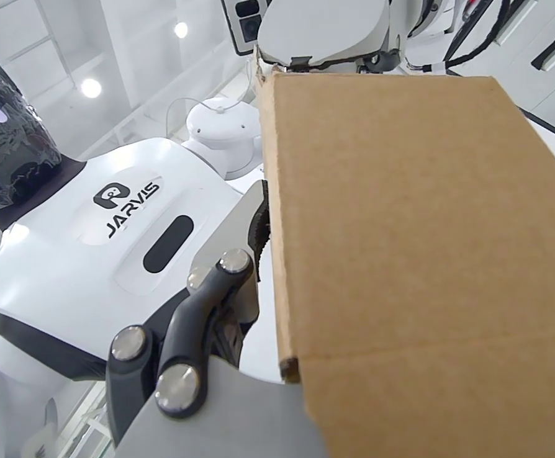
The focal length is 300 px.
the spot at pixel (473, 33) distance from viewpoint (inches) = 25.6
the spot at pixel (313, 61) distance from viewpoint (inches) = 4.5
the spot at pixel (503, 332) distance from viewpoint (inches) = 2.2
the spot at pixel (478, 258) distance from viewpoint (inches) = 2.4
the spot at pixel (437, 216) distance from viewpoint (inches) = 2.6
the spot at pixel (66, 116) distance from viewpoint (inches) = 153.9
